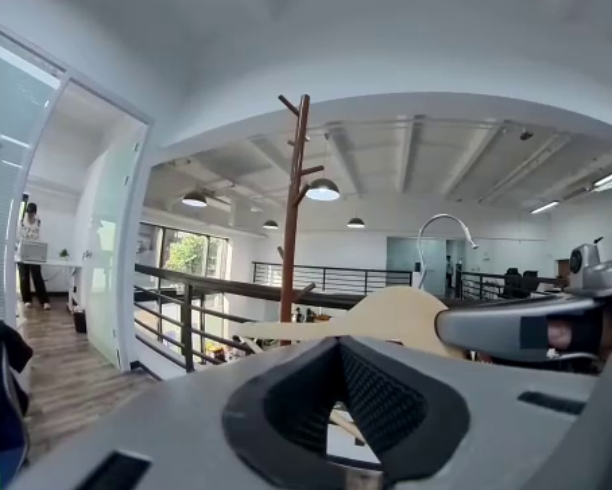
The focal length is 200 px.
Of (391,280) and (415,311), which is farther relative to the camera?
(391,280)

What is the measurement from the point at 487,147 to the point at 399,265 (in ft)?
13.981

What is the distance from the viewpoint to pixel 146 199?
13.452 ft

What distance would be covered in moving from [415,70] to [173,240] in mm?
6227

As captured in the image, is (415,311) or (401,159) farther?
(401,159)

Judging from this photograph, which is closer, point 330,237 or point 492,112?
point 492,112

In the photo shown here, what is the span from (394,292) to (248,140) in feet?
14.015

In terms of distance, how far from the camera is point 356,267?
636.7 centimetres

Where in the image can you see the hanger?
(392, 312)

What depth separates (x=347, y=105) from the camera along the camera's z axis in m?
1.156

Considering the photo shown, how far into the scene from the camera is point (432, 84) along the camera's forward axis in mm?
890

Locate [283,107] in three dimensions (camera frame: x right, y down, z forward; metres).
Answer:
(-0.178, -0.967, 1.263)

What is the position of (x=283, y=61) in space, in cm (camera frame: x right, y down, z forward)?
(-24.0, -158.7, 139.5)

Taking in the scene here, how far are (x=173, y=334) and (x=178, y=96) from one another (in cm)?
570.1

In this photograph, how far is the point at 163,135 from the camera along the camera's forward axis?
1.793 m

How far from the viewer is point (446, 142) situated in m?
3.334

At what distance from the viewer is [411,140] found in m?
3.583

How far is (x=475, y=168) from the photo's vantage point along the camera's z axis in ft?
12.375
